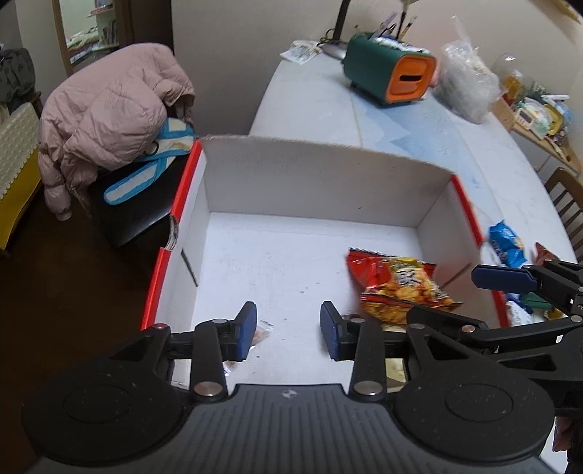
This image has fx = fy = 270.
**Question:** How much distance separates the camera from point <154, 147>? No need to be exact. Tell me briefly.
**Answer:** Approximately 76 centimeters.

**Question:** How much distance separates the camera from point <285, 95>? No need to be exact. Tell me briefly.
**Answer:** Approximately 50 centimeters.

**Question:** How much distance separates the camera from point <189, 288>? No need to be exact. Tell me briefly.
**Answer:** Approximately 23 centimeters.

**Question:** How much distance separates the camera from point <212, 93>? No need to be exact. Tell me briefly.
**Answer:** Approximately 103 centimeters.

